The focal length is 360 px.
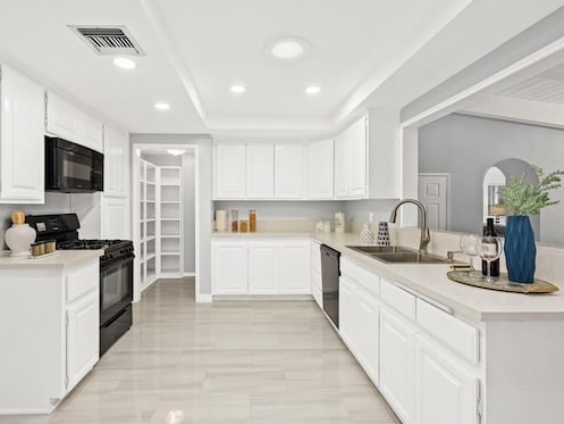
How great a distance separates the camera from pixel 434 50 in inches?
88.0

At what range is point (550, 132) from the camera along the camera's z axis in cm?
487

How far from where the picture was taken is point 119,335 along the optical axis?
324 cm

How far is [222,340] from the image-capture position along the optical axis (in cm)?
331

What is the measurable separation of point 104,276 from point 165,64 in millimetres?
1707

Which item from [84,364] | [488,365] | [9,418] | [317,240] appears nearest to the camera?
[488,365]

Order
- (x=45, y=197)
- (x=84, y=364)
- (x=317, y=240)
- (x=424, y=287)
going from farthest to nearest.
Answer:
(x=317, y=240)
(x=45, y=197)
(x=84, y=364)
(x=424, y=287)

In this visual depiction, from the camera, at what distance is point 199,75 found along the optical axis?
3.02 m

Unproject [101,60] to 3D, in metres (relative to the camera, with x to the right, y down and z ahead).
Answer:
(-1.17, -0.98, 2.27)

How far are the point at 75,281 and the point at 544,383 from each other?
248cm

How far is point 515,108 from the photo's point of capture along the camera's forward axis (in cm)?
443

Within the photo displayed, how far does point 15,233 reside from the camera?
237cm

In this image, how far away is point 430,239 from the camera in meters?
2.90

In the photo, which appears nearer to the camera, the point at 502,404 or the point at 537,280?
the point at 502,404

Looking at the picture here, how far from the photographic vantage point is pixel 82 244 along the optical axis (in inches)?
121

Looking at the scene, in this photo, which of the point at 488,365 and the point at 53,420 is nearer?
the point at 488,365

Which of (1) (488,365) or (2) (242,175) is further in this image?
(2) (242,175)

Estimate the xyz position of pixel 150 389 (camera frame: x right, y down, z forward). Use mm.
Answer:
(-892, 1194, 2407)

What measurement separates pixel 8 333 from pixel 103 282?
793 mm

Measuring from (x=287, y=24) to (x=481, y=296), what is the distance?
1.80 m

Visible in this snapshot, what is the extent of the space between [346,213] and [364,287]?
282cm

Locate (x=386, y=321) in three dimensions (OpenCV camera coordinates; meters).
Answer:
(0.61, 0.64, 2.20)

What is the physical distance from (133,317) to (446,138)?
4336 mm
